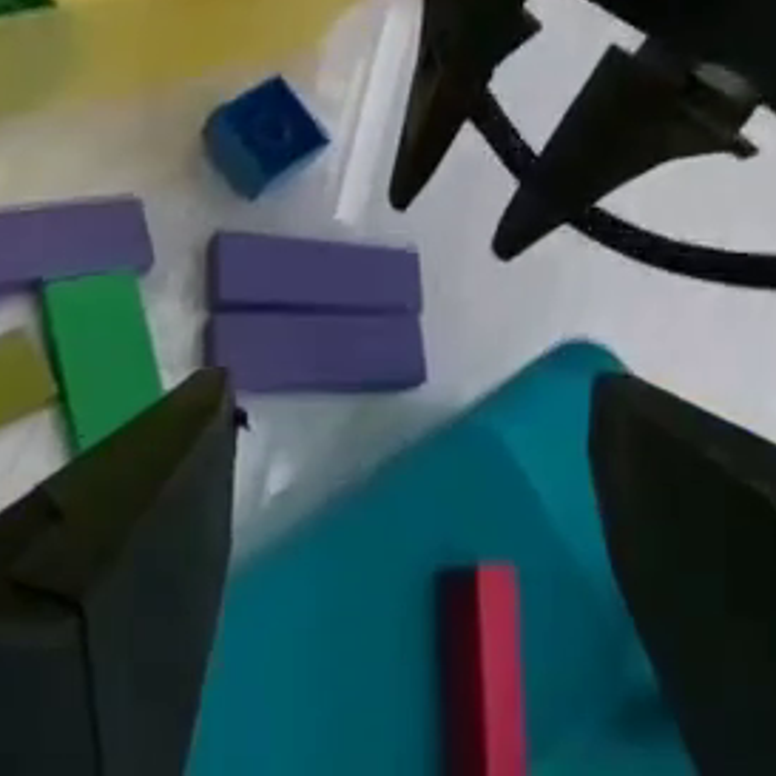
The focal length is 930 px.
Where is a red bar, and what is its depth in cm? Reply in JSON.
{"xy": [478, 663], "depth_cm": 28.5}
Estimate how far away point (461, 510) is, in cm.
32.3
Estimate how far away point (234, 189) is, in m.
0.333
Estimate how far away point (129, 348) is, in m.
0.286
